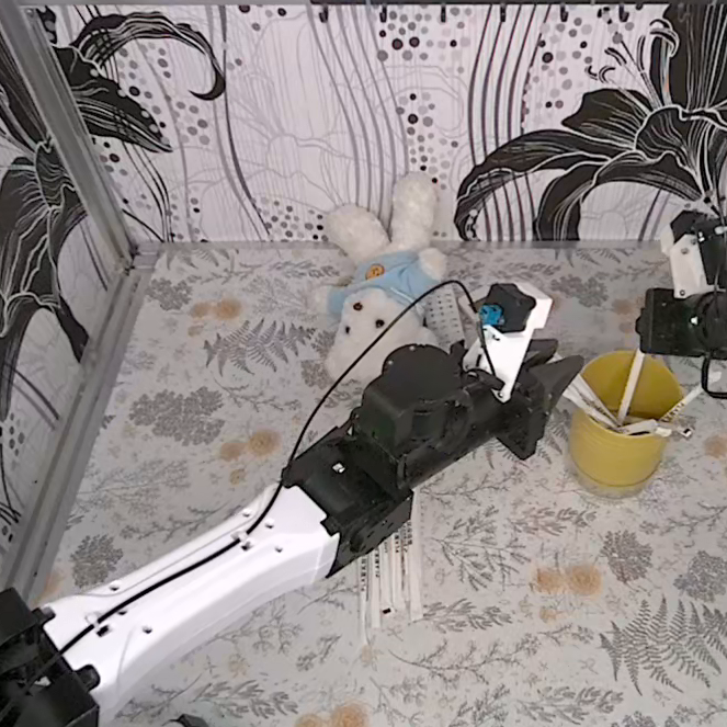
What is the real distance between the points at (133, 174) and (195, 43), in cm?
25.6
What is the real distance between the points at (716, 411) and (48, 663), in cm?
82.2
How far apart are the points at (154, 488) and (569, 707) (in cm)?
55.0
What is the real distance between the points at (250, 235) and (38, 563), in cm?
55.4
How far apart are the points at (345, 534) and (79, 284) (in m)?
0.795
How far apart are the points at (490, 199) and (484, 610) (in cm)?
60.4
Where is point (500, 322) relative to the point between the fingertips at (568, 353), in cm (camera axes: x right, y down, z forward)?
-6.8, -2.9, -11.8
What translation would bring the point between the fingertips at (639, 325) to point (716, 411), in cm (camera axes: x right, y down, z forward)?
13.1, 11.4, 14.0
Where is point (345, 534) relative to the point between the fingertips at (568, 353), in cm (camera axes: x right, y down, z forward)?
-17.7, 11.8, -17.8
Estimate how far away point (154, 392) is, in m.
1.078
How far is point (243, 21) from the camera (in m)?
0.989
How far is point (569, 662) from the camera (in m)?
0.850
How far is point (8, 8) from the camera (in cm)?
94.3
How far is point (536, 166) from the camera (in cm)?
118.8
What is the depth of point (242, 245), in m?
1.264
